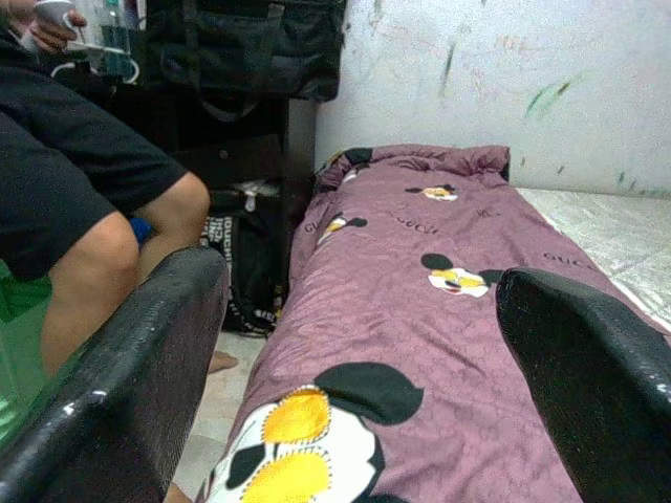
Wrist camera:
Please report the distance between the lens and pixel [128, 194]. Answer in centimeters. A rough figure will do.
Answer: 82 cm.
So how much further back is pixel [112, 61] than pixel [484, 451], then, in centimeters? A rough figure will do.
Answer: 83 cm.
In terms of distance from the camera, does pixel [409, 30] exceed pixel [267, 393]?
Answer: Yes.
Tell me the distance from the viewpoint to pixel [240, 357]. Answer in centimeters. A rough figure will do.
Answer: 111 cm.
